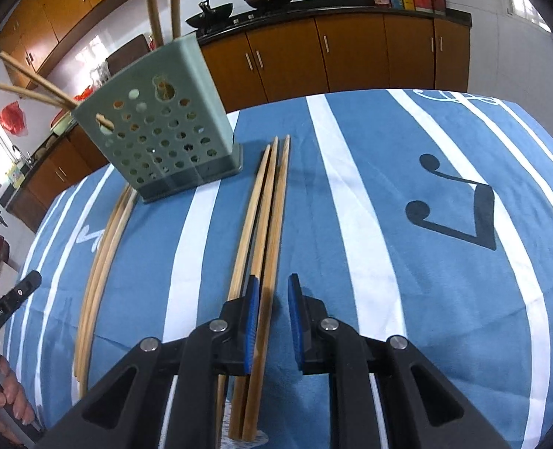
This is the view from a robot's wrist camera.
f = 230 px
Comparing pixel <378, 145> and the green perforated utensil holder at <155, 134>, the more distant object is pixel <378, 145>.
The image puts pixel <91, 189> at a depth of 0.332 m.
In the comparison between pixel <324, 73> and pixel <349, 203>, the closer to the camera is pixel <349, 203>.
